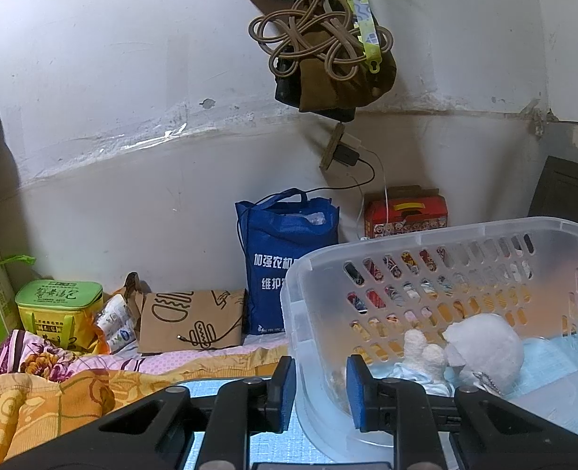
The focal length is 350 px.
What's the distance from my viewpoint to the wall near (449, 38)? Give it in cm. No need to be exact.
About 91 centimetres

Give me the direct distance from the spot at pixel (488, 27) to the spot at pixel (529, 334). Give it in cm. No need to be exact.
About 112 centimetres

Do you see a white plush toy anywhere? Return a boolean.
True

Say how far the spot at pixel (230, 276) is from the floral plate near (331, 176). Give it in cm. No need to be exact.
No floral plate in view, so I can't say.

